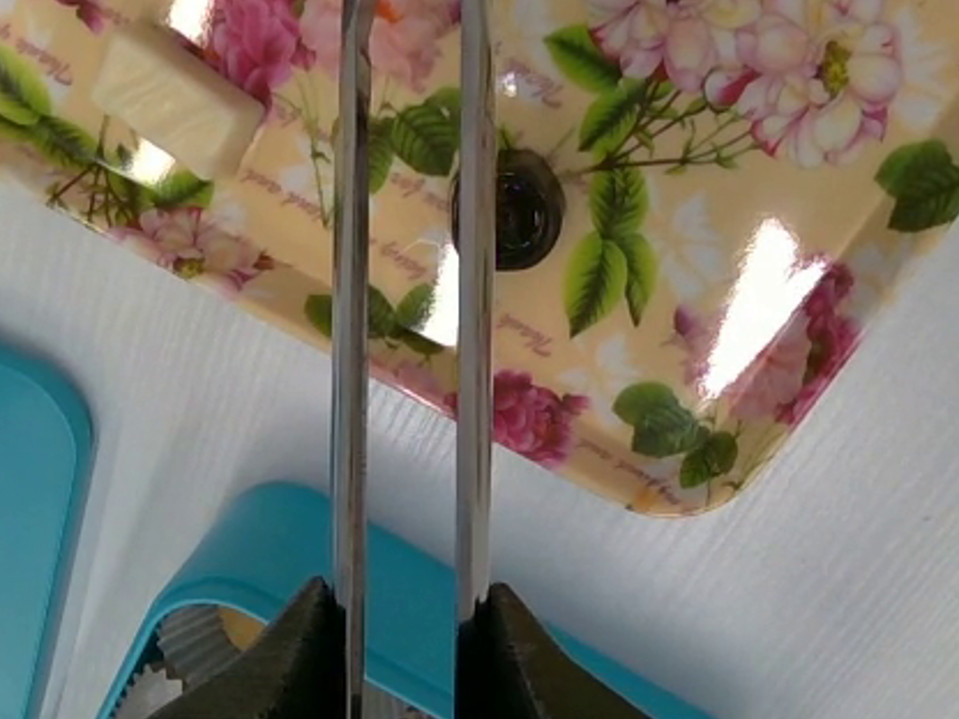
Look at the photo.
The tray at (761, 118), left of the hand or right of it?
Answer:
I'm going with right.
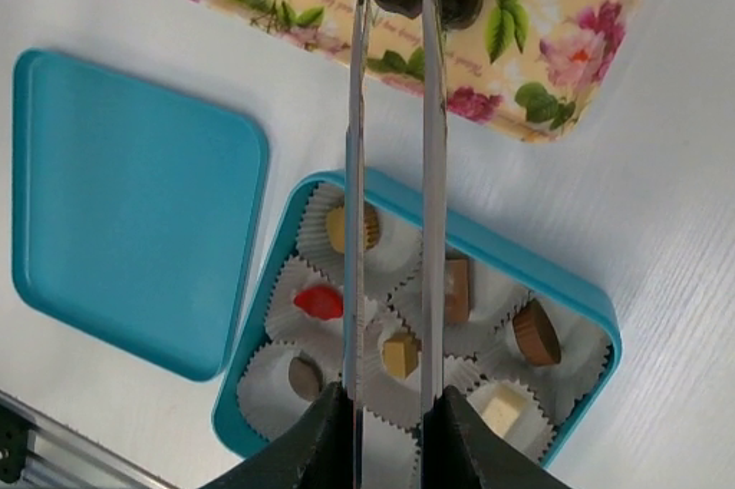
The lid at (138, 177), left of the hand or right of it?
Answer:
I'm going with left.
